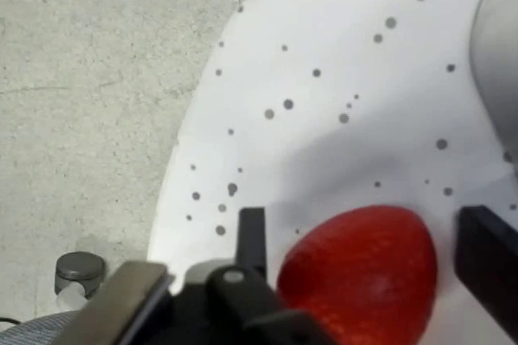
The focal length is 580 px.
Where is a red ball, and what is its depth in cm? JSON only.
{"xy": [364, 269], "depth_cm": 15.4}
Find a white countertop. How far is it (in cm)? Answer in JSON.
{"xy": [321, 127], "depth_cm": 17.6}
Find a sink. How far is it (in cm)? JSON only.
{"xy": [504, 79], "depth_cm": 15.5}
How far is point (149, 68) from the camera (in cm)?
79.8
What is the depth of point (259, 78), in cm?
17.6
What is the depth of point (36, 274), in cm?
95.3
